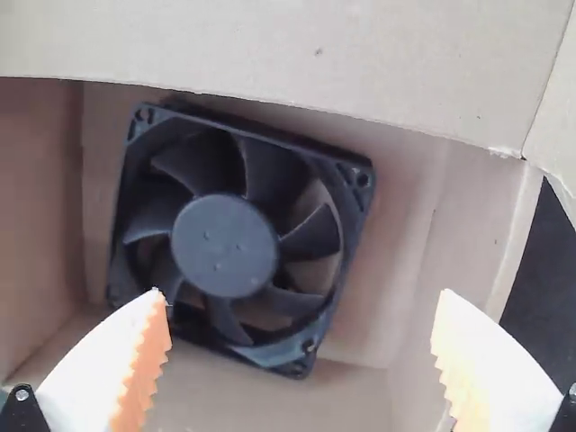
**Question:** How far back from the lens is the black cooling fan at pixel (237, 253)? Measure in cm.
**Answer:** 19.1 centimetres

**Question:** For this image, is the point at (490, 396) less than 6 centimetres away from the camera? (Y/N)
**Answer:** N

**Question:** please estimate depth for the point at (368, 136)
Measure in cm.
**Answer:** 20.0 centimetres

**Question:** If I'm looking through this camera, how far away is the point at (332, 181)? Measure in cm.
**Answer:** 18.1 centimetres

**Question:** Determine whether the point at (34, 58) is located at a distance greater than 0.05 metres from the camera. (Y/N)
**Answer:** Y

